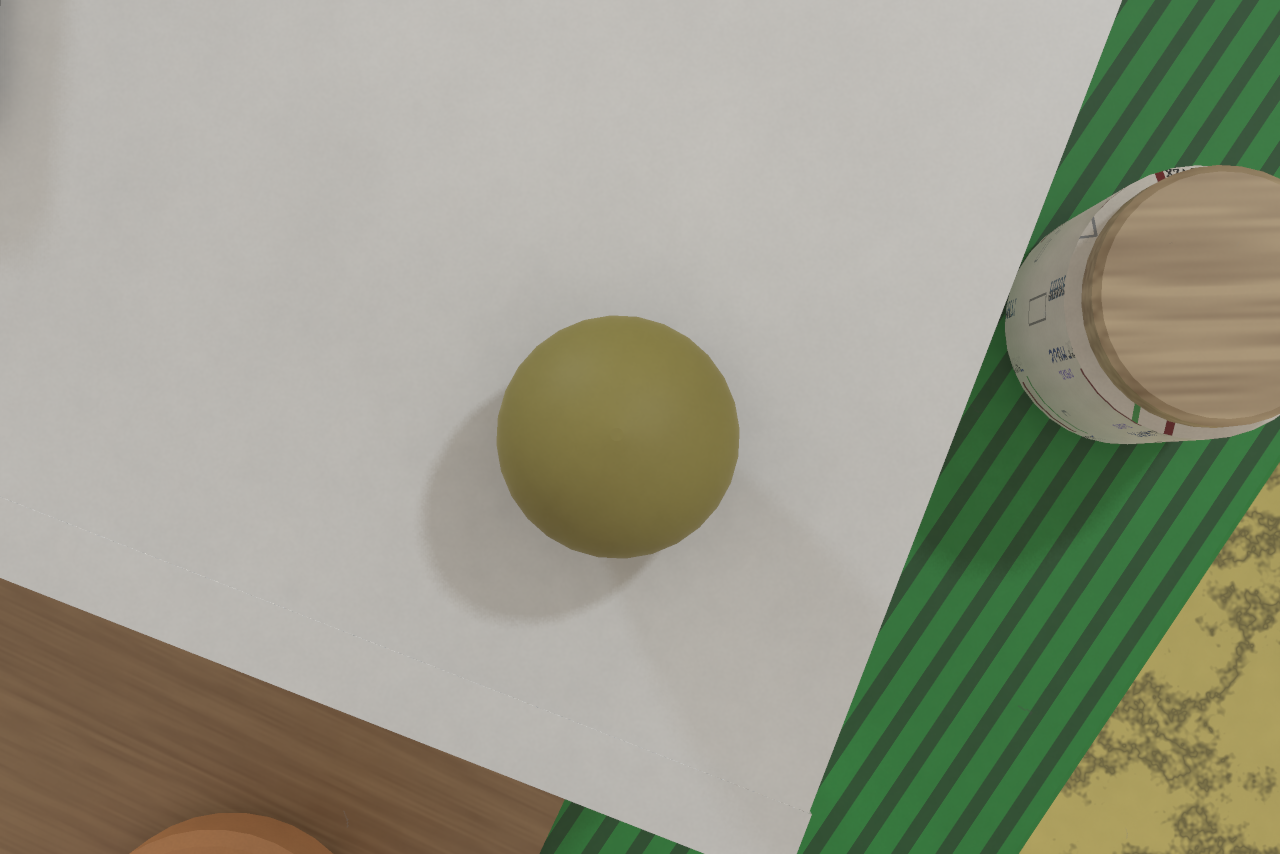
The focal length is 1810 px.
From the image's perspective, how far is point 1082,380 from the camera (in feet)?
1.618

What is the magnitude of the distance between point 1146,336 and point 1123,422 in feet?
0.122

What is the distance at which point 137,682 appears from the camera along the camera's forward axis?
0.568 meters

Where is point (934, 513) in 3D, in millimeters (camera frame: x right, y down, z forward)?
(93, 27, 570)

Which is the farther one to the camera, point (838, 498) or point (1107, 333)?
point (1107, 333)

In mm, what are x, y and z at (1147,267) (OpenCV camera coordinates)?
(131, -41, 467)

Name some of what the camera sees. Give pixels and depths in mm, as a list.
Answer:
- ball (618, 437): 277 mm

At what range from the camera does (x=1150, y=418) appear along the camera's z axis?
484mm

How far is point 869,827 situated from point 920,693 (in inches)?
1.77

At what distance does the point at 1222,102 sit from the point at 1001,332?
10.2 centimetres

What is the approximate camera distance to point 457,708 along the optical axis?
12.40 inches

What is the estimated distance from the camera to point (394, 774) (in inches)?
22.34

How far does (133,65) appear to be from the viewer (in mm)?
318

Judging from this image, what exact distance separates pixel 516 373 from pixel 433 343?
0.030m

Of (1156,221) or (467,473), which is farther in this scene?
(1156,221)

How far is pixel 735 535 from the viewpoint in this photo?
1.038 ft

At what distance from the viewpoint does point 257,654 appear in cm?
31.5

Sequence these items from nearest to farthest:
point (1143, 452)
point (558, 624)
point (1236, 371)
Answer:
point (558, 624)
point (1236, 371)
point (1143, 452)
